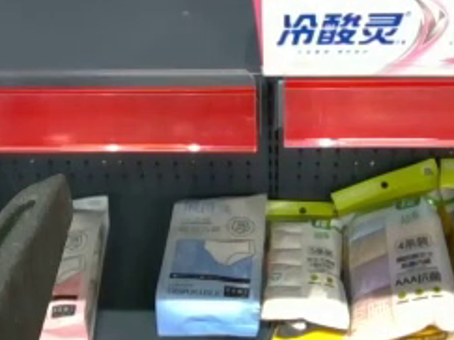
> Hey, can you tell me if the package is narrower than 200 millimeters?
yes
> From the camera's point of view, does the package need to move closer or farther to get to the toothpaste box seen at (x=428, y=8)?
closer
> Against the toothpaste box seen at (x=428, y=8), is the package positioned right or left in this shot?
left
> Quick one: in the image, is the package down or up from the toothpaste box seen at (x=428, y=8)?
down
